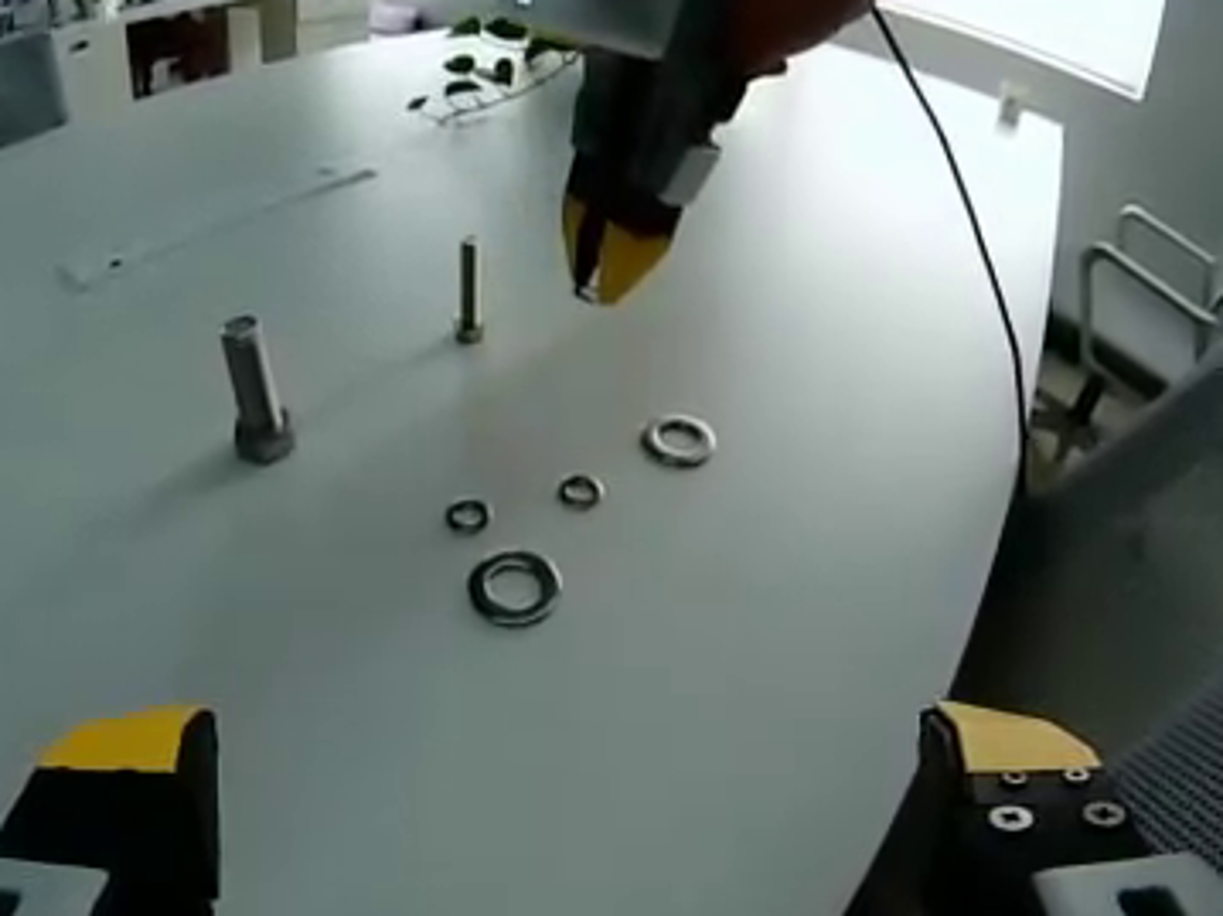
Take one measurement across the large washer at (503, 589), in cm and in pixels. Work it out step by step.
Real size ≈ 3.5 cm
Edges: (468, 589), (560, 589)
Apparent size = 560 − 468 = 92 px
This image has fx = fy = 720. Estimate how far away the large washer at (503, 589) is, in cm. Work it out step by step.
Depth = focal length × real size / apparent size = 720 × 3.5 / 92 = 27.4 cm
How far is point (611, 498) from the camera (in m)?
0.312
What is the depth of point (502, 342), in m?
0.406
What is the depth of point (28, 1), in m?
2.573
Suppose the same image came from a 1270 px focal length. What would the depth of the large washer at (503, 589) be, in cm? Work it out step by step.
Depth = focal length × real size / apparent size = 1270 × 3.5 / 92 = 48.3 cm
